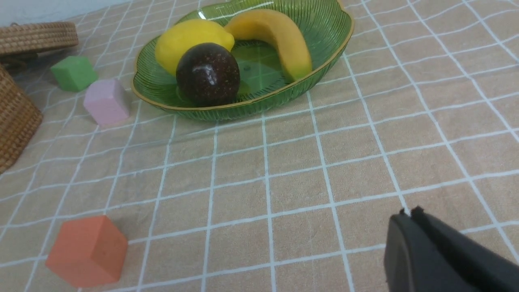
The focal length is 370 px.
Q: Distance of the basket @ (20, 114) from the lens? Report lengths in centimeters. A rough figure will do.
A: approx. 43 centimeters
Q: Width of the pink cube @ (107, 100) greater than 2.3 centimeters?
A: yes
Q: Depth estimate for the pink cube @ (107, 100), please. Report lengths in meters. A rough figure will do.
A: approx. 0.39 meters
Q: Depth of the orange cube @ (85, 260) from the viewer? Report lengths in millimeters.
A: approx. 245 millimeters
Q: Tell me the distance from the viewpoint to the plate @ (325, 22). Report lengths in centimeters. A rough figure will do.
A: approx. 43 centimeters
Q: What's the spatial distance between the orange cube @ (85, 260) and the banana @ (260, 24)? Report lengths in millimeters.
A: approx. 308 millimeters
